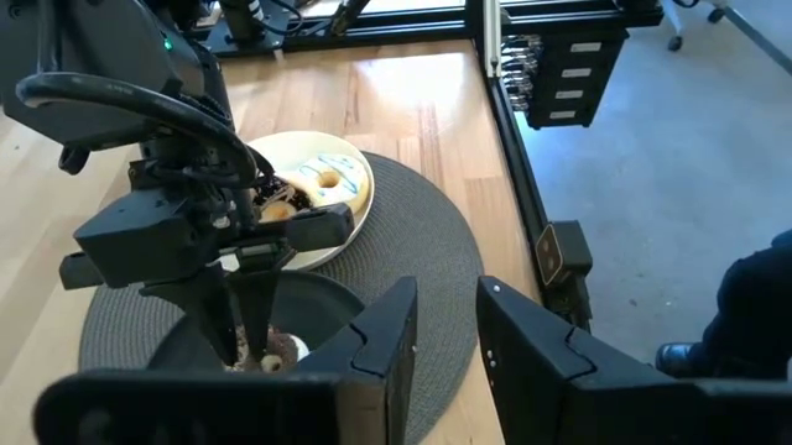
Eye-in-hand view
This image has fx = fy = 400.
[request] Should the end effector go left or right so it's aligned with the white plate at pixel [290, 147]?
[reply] left
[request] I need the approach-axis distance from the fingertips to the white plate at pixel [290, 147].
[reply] 15.1 in
